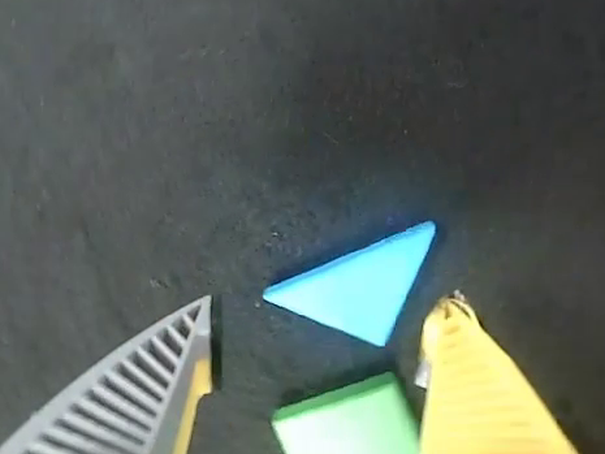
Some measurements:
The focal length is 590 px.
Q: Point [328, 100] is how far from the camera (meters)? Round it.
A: 0.14 meters
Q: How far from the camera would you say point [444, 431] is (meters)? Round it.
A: 0.09 meters
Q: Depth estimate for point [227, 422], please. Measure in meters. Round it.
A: 0.16 meters
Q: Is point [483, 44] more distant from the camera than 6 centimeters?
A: Yes
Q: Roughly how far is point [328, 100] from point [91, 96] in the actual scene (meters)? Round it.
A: 0.06 meters
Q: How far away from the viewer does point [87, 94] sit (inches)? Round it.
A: 6 inches
